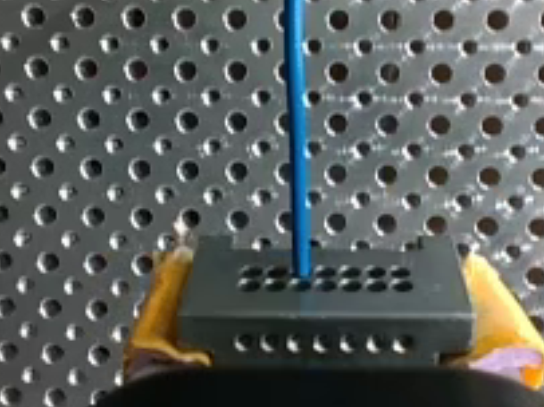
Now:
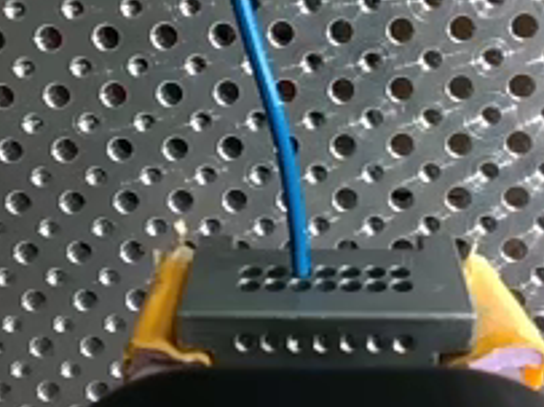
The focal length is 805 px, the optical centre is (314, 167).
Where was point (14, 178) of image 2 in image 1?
[54, 374]
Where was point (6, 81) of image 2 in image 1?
[56, 295]
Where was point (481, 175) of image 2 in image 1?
hidden
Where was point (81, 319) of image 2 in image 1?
out of view
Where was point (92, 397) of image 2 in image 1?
out of view
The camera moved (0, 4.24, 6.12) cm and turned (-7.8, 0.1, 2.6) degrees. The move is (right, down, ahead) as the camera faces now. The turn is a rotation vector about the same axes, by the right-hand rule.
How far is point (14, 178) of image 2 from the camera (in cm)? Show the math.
Same point in image 1: (54, 374)
Lens distortion: small
Corrected for the turn = (54, 374) rotated by (7.8, -0.1, -2.6) degrees = (66, 272)
Parallax in y = 272 - 178 = 94 px
Pixels from centre = 272 - 167 = 105 px
Depth = (focal length × move down - pixels from centre × move ahead) / parallax = (805 × 4.24 - 105 × 6.12) / 94 = (3413.2 - 642.6) / 94 = 2770.6 / 94 = 29.5 cm
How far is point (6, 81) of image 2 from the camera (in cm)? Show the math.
Same point in image 1: (56, 295)
Lens distortion: small
Corrected for the turn = (56, 295) rotated by (7.8, -0.1, -2.6) degrees = (61, 196)
Parallax in y = 196 - 81 = 115 px
Pixels from centre = 196 - 167 = 29 px
Depth = (focal length × move down - pixels from centre × move ahead) / parallax = (805 × 4.24 - 29 × 6.12) / 115 = (3413.2 - 177.48) / 115 = 3235.72 / 115 = 28.1 cm
